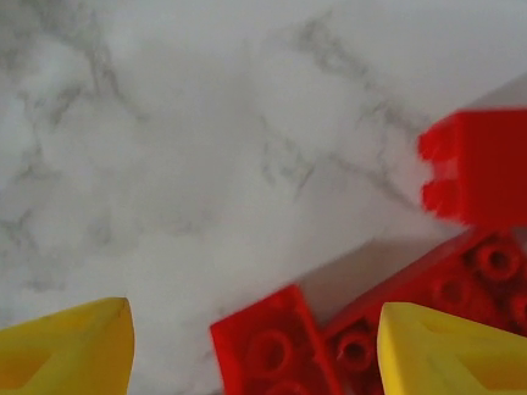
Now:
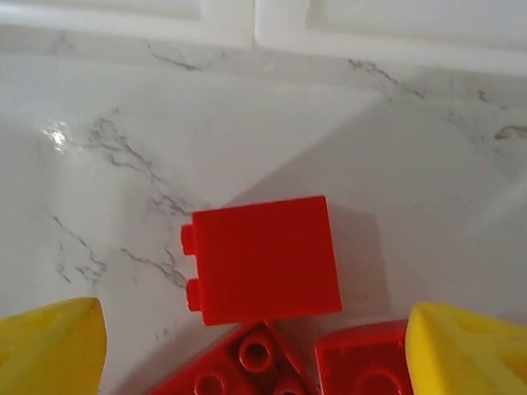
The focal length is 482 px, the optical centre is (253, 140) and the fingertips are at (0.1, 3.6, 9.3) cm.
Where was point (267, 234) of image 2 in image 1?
out of view
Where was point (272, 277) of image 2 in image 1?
out of view
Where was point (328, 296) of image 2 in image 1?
out of view
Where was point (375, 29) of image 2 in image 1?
out of view
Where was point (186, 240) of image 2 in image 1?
[429, 144]
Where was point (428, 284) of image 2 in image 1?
out of view
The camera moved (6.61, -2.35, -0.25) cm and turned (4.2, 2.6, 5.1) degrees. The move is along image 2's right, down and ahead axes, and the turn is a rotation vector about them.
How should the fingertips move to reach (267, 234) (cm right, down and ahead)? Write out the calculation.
In image 1: out of view, so can't triangulate
Depth ≈ 13.3 cm
Right of the camera = (x − centre x) × depth ÷ focal length = (267 − 253) × 13.3 ÷ 482 = 0.4 cm
Down from the camera = (y − centre y) × depth ÷ focal length = (234 − 140) × 13.3 ÷ 482 = 2.6 cm
From the fingertips = (right, down, depth) − fingertips = (0.4, 2.6, 13.3) − (0.1, 3.6, 9.3) = (0.3, -1.0, 4.0) cm
Between the fingers? no
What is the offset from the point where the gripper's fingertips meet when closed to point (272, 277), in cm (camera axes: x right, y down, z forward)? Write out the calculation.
In image 1: out of view, so can't triangulate
Depth ≈ 13.1 cm
Right of the camera = (x − centre x) × depth ÷ focal length = (272 − 253) × 13.1 ÷ 482 = 0.5 cm
Down from the camera = (y − centre y) × depth ÷ focal length = (277 − 140) × 13.1 ÷ 482 = 3.7 cm
From the fingertips = (right, down, depth) − fingertips = (0.5, 3.7, 13.1) − (0.1, 3.6, 9.3) = (0.4, 0.1, 3.8) cm
Between the fingers? no
